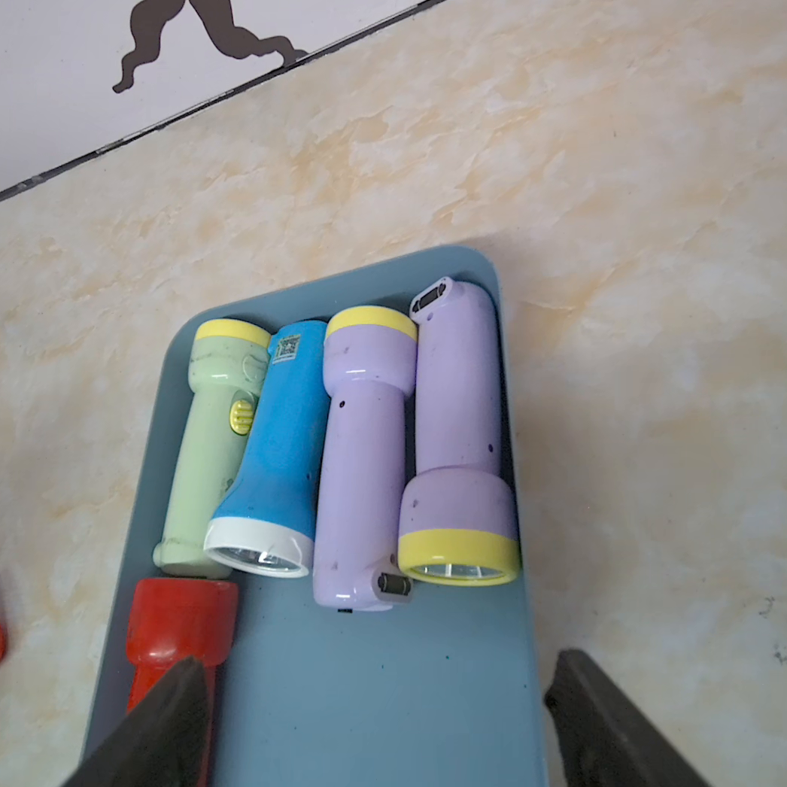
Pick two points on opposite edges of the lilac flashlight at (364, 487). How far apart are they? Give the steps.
Physical size ≈ 12.2 cm
Opposite edges: (361, 611), (369, 305)
Apparent size = √((369 - 361)² + (611 - 305)²) = 306 px
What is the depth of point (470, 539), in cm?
17.9
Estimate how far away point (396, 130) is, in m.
0.350
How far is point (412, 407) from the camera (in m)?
0.233
